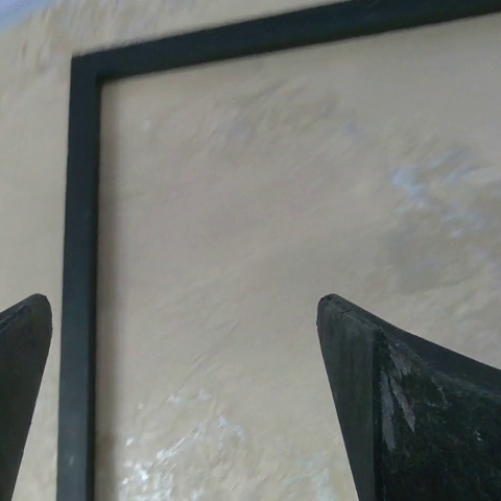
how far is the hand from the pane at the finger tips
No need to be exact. about 18 centimeters
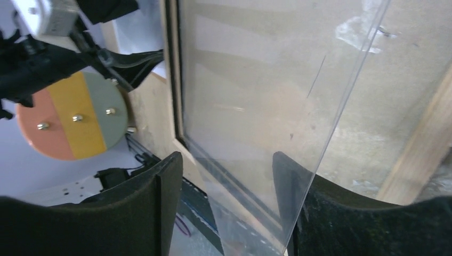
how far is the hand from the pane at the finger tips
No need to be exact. about 12 centimeters
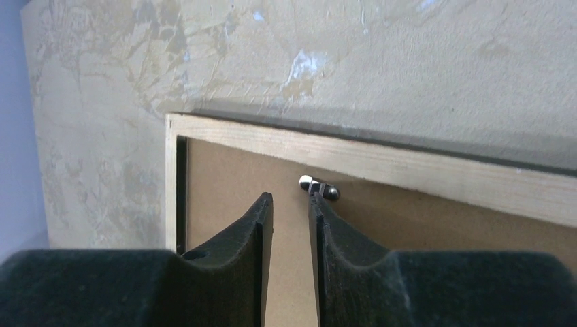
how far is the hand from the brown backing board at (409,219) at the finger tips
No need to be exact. about 6 centimeters
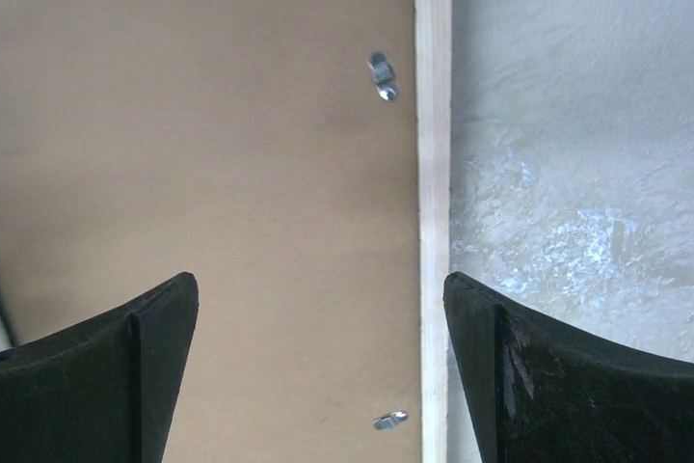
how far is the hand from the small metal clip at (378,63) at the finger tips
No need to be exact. about 12 centimeters
